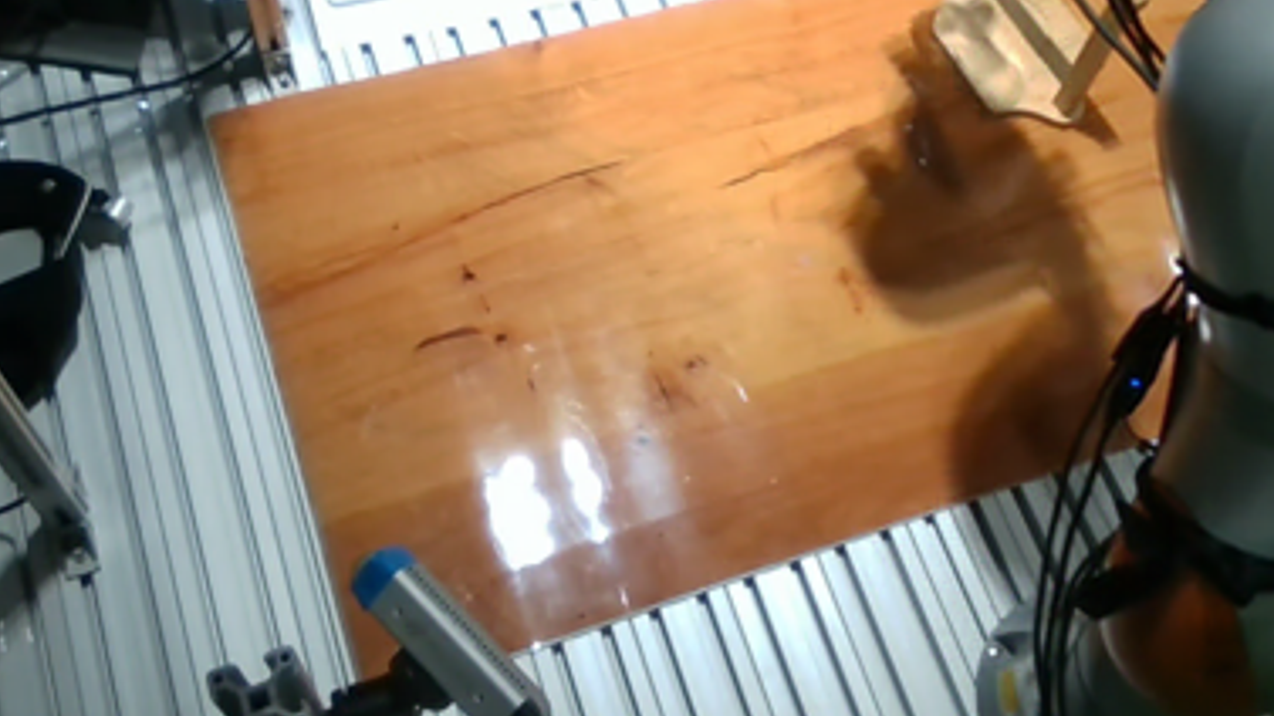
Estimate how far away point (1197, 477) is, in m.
0.937
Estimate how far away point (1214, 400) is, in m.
0.921
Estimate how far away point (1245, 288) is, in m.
0.848
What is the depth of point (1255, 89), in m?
0.773
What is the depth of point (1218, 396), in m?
0.917
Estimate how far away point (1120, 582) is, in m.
0.980
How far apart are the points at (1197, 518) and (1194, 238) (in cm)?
18.9
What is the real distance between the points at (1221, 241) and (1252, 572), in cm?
22.4
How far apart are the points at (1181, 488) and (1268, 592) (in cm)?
7.9
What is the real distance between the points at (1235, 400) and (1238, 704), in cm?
20.6
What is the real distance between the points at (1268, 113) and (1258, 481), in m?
0.250
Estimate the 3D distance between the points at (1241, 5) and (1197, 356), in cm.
23.7
